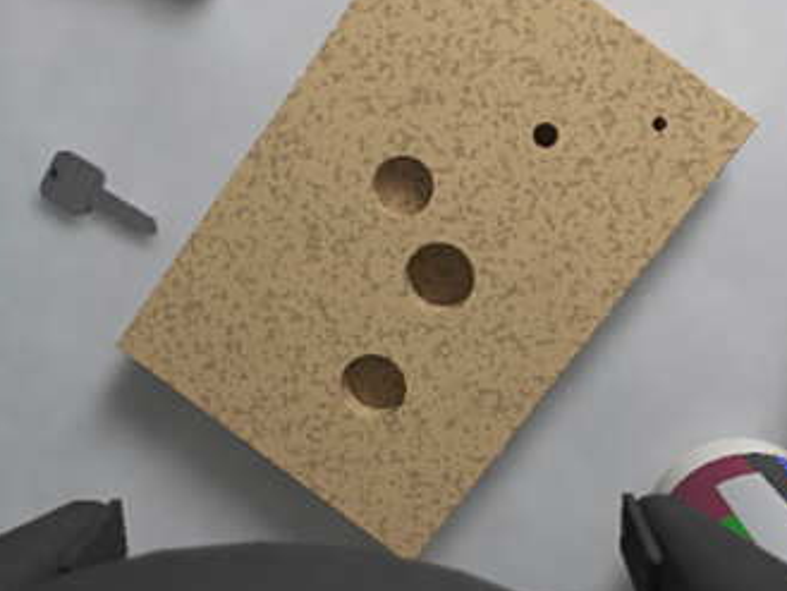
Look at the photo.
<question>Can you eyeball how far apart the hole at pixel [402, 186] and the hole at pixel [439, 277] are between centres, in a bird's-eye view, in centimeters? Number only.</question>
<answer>3</answer>
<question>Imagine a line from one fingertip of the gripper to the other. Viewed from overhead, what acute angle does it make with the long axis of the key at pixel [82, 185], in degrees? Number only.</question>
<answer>31</answer>
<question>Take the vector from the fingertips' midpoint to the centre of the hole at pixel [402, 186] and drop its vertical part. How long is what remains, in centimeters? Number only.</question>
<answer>5</answer>
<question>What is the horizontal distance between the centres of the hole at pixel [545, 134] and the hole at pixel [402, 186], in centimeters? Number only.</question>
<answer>5</answer>
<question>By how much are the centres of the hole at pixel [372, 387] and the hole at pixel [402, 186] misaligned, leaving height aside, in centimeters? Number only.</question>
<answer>7</answer>
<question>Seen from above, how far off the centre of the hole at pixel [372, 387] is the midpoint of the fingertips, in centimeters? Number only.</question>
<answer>3</answer>
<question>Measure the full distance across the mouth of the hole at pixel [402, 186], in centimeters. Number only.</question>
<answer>2</answer>
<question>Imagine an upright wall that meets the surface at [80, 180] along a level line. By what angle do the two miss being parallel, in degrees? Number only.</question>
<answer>90</answer>
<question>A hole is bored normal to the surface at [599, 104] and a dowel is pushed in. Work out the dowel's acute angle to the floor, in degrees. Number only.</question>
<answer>90</answer>
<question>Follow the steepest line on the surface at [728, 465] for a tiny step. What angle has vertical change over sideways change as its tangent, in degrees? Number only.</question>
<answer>90</answer>
